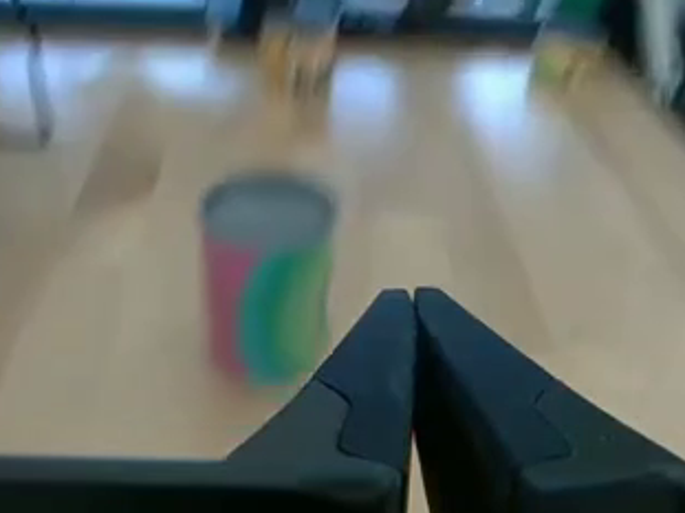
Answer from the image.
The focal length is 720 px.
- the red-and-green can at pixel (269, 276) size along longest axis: 10.4 centimeters
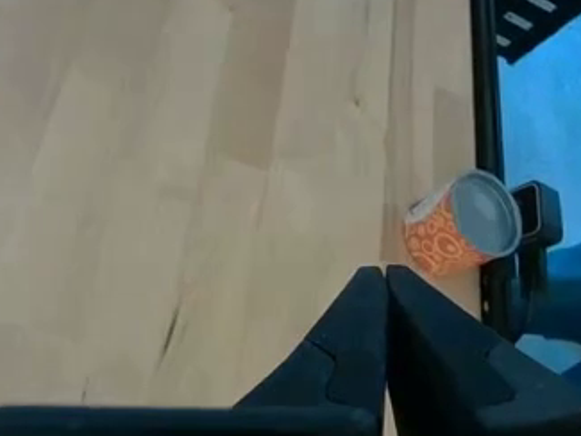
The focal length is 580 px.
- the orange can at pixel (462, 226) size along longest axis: 8.6 centimeters
